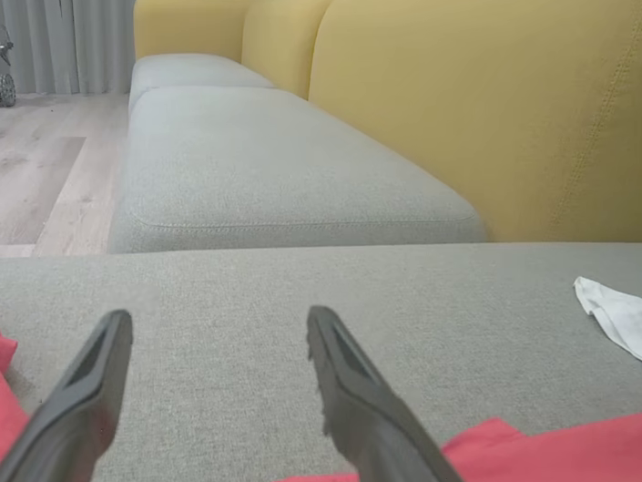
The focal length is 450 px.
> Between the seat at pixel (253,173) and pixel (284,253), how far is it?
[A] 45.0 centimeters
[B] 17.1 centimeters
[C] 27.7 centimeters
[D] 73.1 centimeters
[C] 27.7 centimeters
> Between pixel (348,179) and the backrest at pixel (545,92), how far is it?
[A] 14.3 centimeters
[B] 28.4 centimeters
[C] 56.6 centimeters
[B] 28.4 centimeters
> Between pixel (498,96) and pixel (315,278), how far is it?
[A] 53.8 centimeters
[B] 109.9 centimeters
[A] 53.8 centimeters
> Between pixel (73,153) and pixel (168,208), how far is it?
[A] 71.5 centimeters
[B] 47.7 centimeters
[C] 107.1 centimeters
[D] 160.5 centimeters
[D] 160.5 centimeters
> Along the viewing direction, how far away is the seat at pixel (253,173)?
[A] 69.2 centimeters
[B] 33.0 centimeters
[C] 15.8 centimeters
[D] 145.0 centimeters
[A] 69.2 centimeters
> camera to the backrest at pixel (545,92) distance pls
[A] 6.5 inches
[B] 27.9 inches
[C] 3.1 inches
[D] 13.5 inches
[B] 27.9 inches
